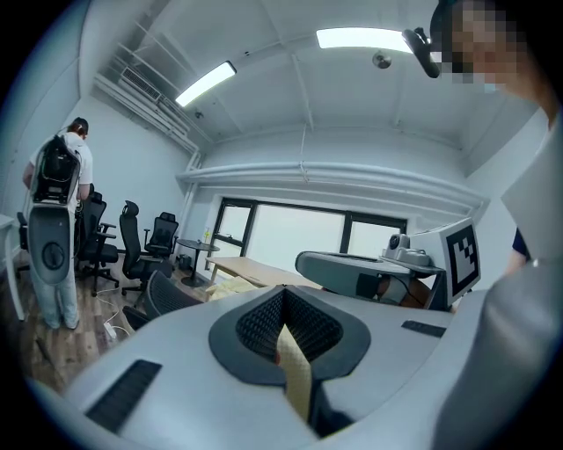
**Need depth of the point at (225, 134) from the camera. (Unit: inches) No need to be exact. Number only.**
116

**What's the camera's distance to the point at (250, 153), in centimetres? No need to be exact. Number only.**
255

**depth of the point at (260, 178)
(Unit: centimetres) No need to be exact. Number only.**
219

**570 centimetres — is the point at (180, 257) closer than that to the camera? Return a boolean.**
True

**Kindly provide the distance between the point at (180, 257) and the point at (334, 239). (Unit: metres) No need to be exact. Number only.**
3.34

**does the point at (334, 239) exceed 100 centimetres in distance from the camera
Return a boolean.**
True

